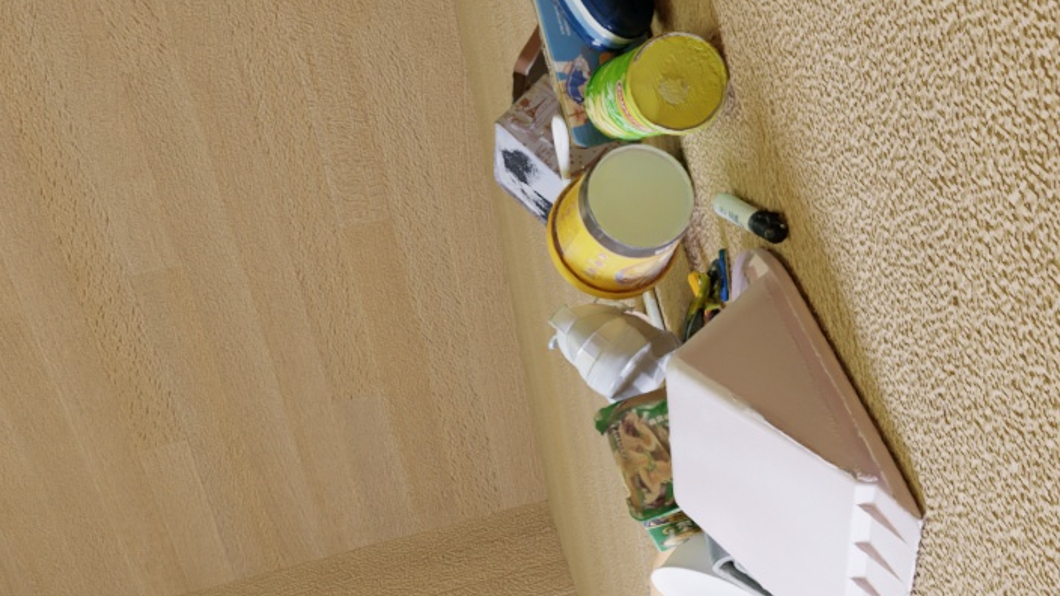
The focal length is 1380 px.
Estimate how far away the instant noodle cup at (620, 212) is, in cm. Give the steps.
Edge pixels: (623, 144), (622, 299)
Actual size across the line of sight ≈ 13.2 cm
Size in the image = √((623 − 622)² + (299 − 144)²) = 155 px
Distance = focal length × actual size / size in the image = 1380 × 13.2 / 155 = 117.5 cm
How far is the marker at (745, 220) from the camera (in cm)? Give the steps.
Edge pixels: (713, 197), (789, 235)
Actual size across the line of sight ≈ 5.9 cm
Size in the image = √((789 − 713)² + (235 − 197)²) = 85 px
Distance = focal length × actual size / size in the image = 1380 × 5.9 / 85 = 95.8 cm
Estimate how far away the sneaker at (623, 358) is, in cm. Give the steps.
Edge pixels: (549, 342), (680, 342)
Actual size across the line of sight ≈ 12.0 cm
Size in the image = 680 − 549 = 131 px
Distance = focal length × actual size / size in the image = 1380 × 12.0 / 131 = 126.4 cm
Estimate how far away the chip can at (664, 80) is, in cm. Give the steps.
Edge pixels: (584, 88), (727, 88)
Actual size across the line of sight ≈ 10.9 cm
Size in the image = 727 − 584 = 143 px
Distance = focal length × actual size / size in the image = 1380 × 10.9 / 143 = 105.2 cm
